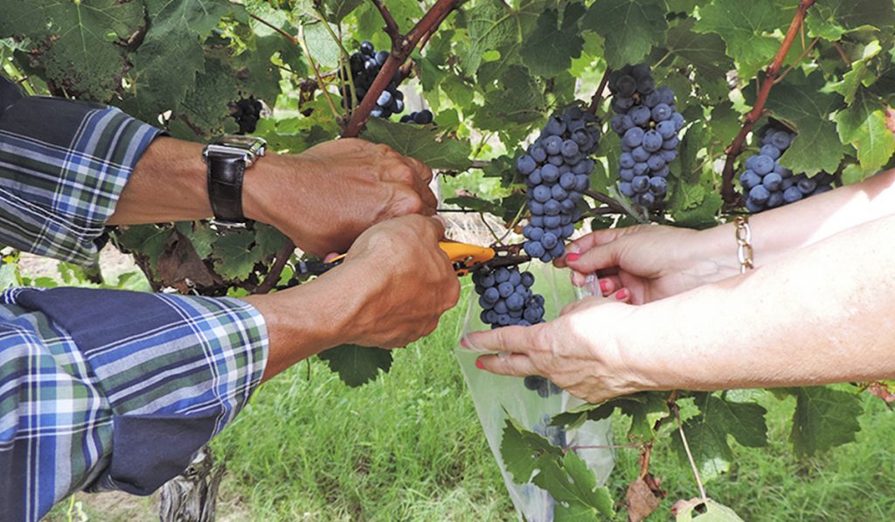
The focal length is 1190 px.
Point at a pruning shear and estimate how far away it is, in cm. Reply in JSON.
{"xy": [451, 248], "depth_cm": 97.8}
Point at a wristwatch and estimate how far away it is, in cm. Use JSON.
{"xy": [230, 176], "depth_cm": 97.6}
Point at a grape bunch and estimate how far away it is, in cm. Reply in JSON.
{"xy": [557, 179], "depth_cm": 94.8}
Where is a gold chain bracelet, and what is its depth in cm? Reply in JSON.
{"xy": [744, 244], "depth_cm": 99.1}
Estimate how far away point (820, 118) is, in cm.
92.7
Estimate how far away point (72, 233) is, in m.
1.01
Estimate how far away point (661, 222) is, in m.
1.06
